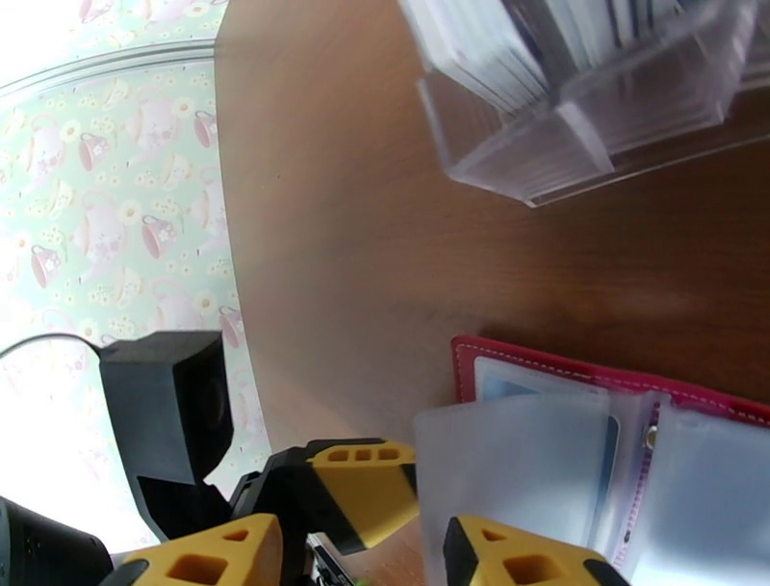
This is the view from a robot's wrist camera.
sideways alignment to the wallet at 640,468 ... right: 6.9cm
